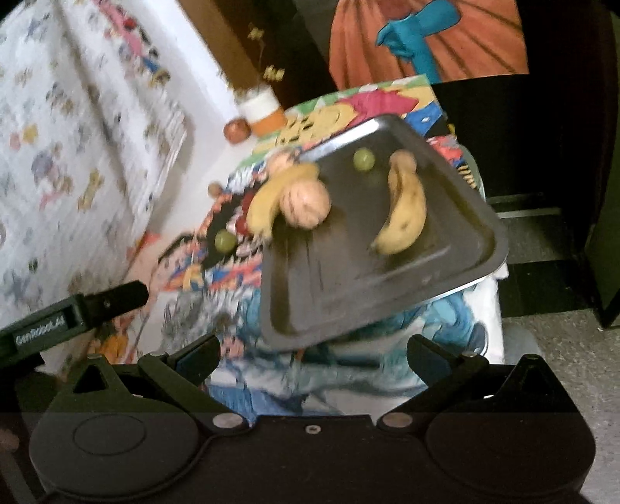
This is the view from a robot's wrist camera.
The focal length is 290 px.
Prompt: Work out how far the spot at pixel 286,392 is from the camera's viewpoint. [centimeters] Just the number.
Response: 19.4

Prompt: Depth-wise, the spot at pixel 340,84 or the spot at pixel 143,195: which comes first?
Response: spot at pixel 143,195

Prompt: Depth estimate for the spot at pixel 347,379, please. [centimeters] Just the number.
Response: 18.4

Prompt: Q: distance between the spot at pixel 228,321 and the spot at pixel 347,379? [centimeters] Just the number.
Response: 13.0

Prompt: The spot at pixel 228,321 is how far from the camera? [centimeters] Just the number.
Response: 26.0

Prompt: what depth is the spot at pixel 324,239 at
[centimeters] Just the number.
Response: 28.1

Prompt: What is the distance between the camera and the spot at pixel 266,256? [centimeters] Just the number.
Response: 28.7

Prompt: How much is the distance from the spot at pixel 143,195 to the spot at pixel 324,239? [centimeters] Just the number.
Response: 36.3

